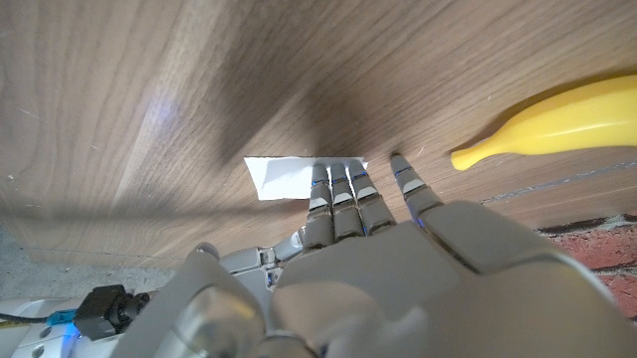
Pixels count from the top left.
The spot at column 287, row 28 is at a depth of 9 centimetres.
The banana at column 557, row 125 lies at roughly 11 centimetres from the camera.
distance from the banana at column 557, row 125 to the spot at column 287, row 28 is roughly 13 centimetres
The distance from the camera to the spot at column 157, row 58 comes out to 9 centimetres.
